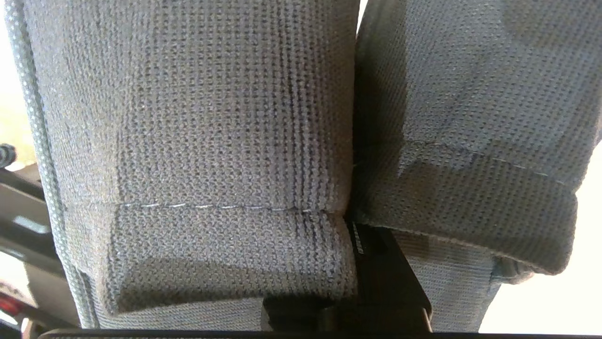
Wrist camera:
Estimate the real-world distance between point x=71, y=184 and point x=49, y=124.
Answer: About 1.7 cm.
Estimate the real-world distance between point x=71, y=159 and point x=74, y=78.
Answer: About 2.2 cm.
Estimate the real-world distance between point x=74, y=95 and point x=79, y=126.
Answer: About 0.8 cm.
